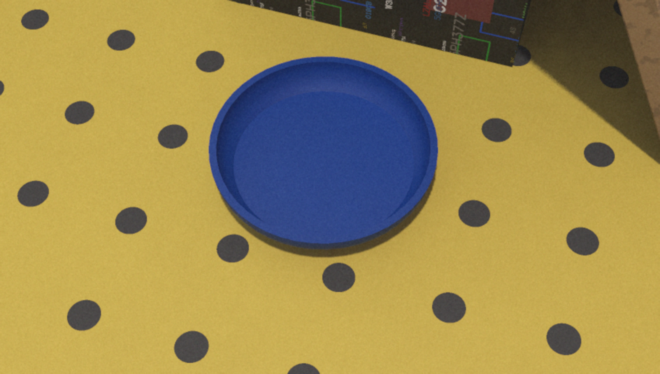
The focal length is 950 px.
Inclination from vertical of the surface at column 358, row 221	90 deg
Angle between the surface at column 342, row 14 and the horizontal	90 deg
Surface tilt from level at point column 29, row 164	0 deg
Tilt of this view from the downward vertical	33 deg
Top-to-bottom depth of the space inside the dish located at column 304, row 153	9 mm
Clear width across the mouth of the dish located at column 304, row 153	63 mm
